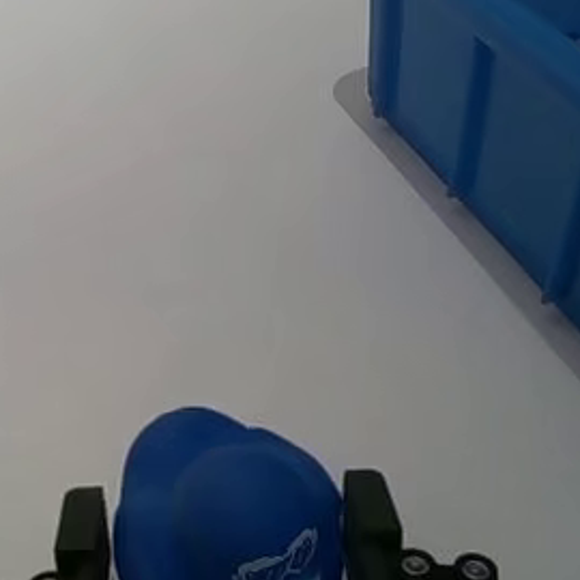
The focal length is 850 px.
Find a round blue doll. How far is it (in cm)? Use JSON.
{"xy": [230, 542], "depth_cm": 14.4}
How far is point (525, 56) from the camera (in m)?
0.180
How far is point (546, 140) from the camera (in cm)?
19.3
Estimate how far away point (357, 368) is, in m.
0.211
